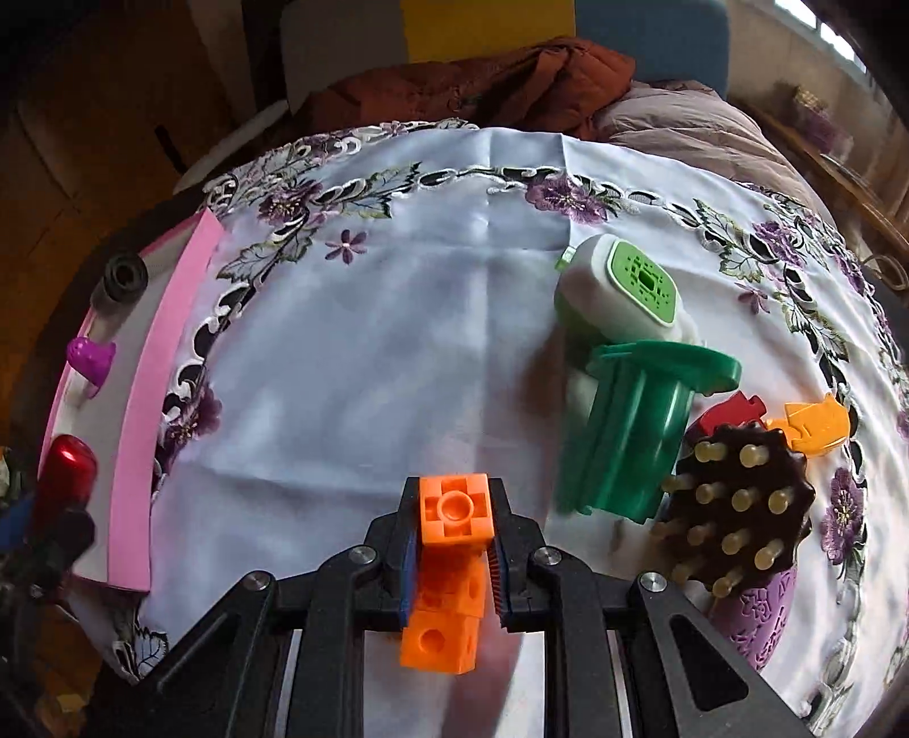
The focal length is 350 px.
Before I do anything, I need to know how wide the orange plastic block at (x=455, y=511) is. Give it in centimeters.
2.0 centimeters
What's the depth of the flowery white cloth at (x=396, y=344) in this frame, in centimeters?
Looks like 16.4 centimeters.
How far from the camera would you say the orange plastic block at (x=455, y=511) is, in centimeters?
Approximately 9.3 centimeters.
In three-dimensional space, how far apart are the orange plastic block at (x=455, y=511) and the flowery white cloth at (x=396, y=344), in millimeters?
I'd say 95 millimeters.
